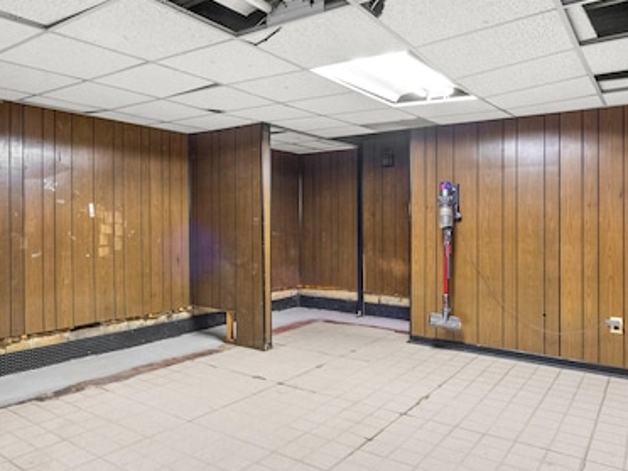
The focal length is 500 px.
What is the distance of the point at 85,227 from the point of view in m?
4.96

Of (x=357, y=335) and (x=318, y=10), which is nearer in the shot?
(x=318, y=10)

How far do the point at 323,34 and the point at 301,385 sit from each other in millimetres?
2958

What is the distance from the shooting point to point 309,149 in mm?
7794

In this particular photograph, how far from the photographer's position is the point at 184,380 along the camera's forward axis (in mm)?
4464

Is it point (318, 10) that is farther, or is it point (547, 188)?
point (547, 188)

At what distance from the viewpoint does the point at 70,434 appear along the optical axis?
3241 mm

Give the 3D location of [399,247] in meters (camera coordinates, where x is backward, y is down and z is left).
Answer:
(-7.58, 0.16, -1.20)

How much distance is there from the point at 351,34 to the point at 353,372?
3217mm

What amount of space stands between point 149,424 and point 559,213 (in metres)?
4.31

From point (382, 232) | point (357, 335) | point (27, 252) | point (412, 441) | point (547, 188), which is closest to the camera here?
point (412, 441)

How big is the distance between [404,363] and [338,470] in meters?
2.42

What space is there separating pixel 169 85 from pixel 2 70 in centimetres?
120

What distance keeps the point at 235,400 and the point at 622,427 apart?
277 centimetres

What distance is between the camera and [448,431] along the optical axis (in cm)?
367

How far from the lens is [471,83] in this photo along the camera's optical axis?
159 inches

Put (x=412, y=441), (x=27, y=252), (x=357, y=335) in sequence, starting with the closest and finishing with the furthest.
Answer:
1. (x=412, y=441)
2. (x=27, y=252)
3. (x=357, y=335)

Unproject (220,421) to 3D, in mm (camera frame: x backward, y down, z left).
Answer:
(-3614, 1333, 692)

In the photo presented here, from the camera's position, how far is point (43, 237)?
4.58 m

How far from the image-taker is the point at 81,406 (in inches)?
147

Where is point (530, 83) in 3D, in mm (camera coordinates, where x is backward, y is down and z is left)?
(-4082, -1183, -1643)

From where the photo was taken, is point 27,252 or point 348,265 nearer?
point 27,252

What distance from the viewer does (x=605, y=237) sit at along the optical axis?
5.15m
